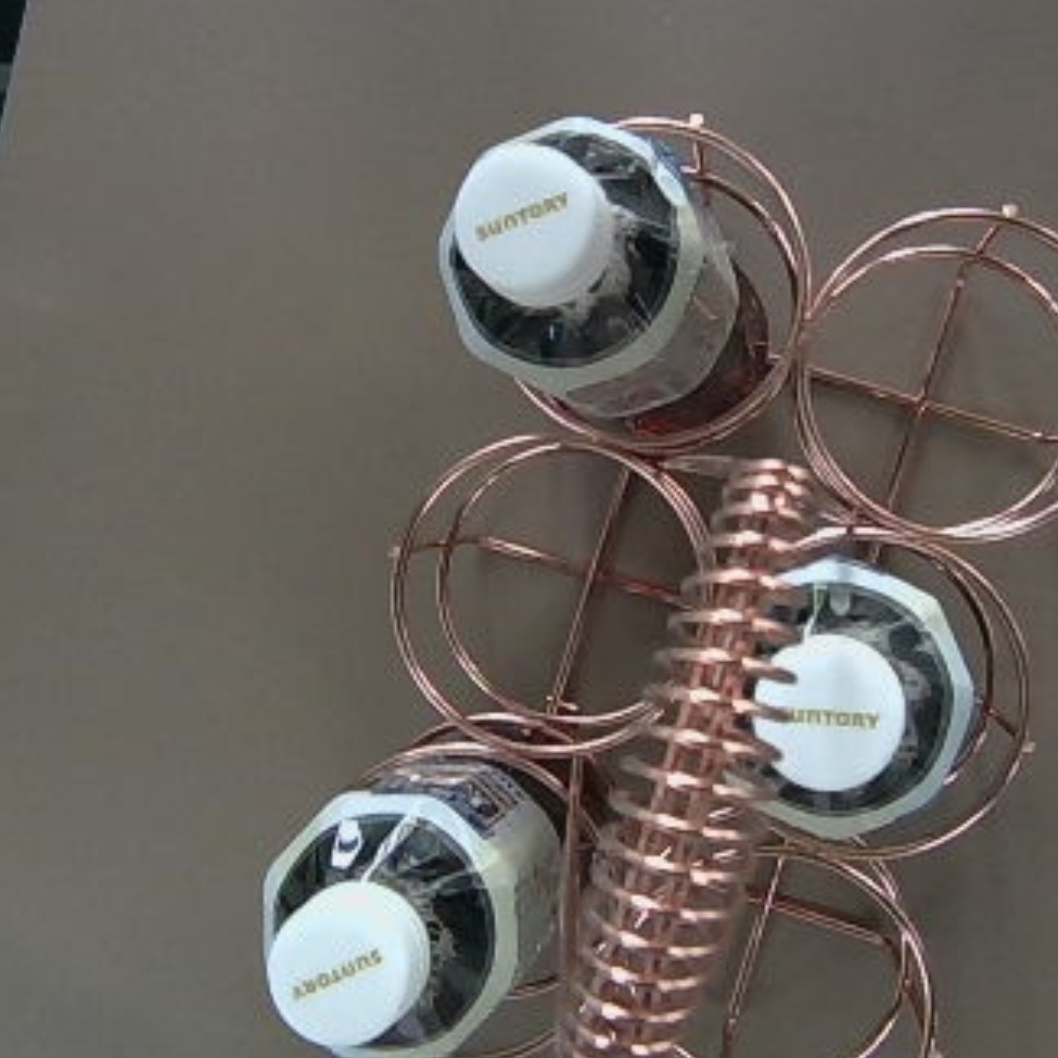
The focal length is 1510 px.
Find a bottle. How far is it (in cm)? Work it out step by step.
Position in the image: (411, 896)
Edge pixels: (316, 816), (500, 1000)
Size in the image = sqrt((500 - 316)^2 + (1000 - 816)^2) = 260 px
Actual size ≈ 6.1 cm
Depth = focal length * actual size / size in the image = 1510 * 6.1 / 260 = 35.4 cm
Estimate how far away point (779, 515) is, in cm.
25.8
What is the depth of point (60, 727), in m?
0.538
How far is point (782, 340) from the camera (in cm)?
51.4
